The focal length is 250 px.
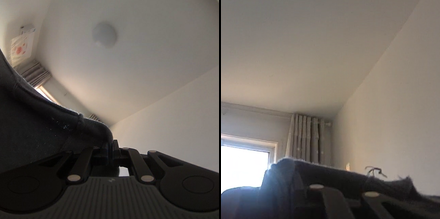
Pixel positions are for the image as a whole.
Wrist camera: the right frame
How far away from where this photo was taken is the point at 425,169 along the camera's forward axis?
61.66 inches

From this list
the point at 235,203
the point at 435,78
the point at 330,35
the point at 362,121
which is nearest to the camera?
the point at 235,203

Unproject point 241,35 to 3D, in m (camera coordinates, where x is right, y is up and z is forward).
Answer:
(-0.748, 0.641, 2.036)

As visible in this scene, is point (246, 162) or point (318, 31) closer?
point (318, 31)

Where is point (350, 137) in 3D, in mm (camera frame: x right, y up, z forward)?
(219, -295, 2683)

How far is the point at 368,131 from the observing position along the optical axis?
2359mm

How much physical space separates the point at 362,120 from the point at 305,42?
3.074 feet

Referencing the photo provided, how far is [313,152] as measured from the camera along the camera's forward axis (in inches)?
114.41

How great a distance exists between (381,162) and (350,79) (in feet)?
3.17

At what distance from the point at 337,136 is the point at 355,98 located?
0.54m

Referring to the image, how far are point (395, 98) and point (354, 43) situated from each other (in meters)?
0.62

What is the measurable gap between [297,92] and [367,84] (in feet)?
2.48

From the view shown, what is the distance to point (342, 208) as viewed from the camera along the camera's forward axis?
0.09 metres

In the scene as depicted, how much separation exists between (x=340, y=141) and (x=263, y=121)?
934 mm

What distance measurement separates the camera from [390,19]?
204.9 centimetres

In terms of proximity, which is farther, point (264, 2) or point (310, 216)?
point (264, 2)

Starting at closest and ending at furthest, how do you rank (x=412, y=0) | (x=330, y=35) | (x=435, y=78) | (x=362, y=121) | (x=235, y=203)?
(x=235, y=203) < (x=435, y=78) < (x=412, y=0) < (x=330, y=35) < (x=362, y=121)

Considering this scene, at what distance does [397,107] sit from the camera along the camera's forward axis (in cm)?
201.8

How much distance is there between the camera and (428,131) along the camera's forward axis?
1629 mm

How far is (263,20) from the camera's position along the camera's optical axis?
194.6cm

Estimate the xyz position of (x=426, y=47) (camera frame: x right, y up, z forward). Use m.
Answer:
(0.733, 0.452, 1.781)

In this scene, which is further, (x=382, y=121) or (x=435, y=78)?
(x=382, y=121)

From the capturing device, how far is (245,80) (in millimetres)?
2510
